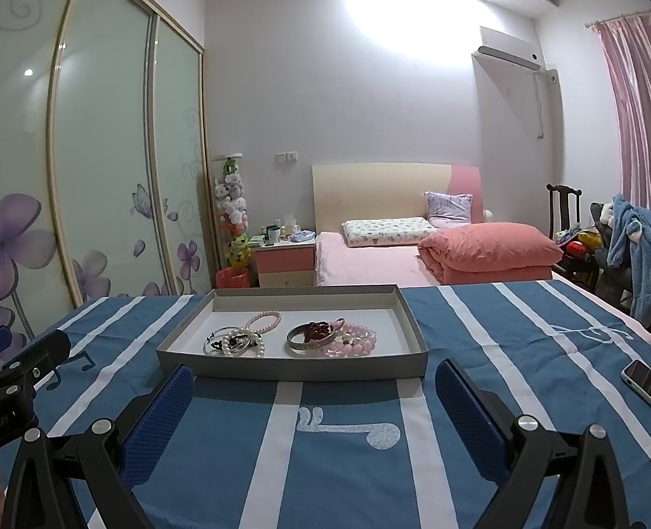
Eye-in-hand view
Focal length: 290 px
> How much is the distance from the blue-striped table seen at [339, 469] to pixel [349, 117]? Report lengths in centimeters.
242 cm
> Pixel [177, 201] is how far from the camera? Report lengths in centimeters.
176 cm
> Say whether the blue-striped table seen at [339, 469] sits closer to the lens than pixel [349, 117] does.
Yes
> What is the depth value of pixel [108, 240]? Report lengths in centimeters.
107 cm
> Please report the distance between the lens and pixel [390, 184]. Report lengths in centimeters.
227 cm
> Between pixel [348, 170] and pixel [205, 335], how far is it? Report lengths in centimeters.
207 cm
